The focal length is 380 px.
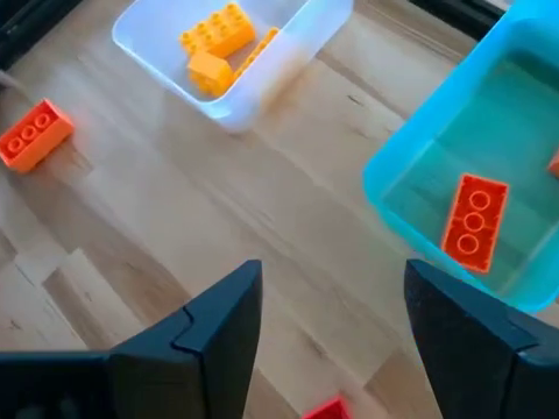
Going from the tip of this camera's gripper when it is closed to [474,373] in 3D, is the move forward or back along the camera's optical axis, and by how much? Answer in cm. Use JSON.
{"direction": "back", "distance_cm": 4.0}

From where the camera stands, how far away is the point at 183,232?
0.323 metres

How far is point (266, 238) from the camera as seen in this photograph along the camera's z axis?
306mm

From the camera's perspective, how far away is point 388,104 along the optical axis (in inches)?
12.40

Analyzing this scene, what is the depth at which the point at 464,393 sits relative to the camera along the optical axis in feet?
0.236

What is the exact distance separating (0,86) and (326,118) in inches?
13.90

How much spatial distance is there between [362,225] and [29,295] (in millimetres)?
292

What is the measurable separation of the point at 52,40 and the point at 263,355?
39.9 cm

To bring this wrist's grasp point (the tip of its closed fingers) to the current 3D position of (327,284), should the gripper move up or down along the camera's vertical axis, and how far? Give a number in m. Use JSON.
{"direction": "down", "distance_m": 0.038}

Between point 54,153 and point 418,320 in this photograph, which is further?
point 54,153

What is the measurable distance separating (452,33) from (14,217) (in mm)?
432

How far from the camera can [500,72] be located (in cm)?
29.8

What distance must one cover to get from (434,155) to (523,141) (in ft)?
0.221

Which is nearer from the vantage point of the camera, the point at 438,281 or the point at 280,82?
the point at 438,281

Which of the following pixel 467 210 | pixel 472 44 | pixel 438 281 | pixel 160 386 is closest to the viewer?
pixel 160 386

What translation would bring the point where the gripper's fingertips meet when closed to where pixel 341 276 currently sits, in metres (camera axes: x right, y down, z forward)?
(0.030, 0.032, 0.176)

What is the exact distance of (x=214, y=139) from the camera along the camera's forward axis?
342 mm

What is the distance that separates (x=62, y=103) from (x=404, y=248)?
0.360 m

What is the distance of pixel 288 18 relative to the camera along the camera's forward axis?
36.0 cm

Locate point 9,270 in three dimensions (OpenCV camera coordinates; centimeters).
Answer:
(-24.0, 5.5, 34.9)

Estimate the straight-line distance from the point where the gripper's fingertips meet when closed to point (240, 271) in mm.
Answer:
30

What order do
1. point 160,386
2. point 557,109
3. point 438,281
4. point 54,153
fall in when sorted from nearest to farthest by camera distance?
1. point 160,386
2. point 438,281
3. point 557,109
4. point 54,153

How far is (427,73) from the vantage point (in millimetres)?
315

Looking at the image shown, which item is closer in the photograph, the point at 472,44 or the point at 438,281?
the point at 438,281

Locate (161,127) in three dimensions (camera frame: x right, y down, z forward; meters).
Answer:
(-0.109, -0.076, 0.358)

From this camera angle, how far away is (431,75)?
31.3cm

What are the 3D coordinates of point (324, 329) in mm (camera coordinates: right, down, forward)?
(33, 89, 276)
